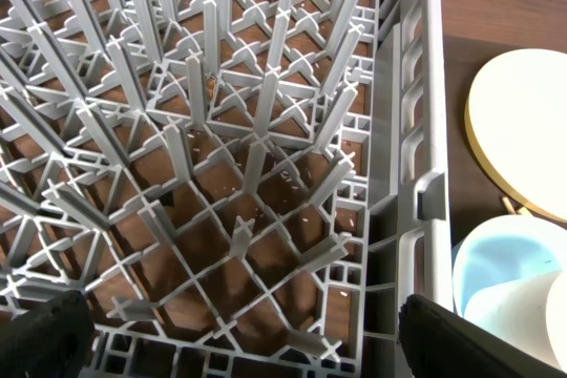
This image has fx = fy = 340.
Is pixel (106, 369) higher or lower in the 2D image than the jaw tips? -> Lower.
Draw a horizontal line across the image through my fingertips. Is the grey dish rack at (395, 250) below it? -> No.
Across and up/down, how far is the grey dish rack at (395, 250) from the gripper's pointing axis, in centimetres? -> 10.0 cm right and 6.3 cm down.
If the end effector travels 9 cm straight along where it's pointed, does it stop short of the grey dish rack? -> Yes.
